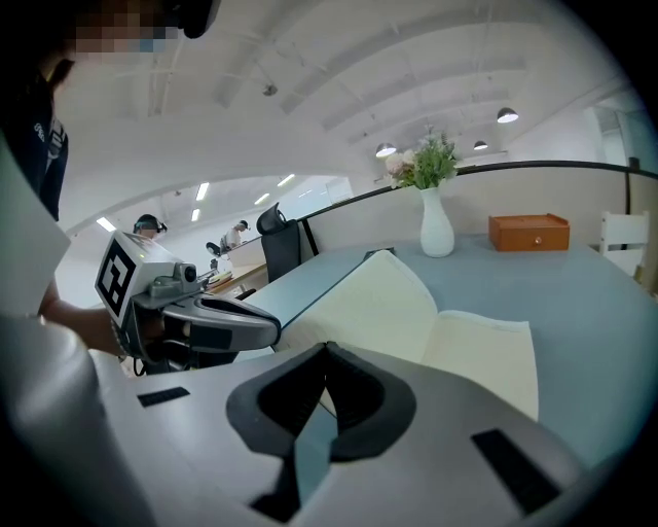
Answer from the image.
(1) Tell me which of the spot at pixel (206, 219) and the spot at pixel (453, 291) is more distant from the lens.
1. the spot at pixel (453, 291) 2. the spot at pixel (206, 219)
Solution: 2
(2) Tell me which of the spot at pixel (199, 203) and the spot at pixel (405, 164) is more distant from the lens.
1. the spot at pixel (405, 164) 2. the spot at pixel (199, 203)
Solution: 2
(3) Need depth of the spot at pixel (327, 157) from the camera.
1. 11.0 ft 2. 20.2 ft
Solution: 1
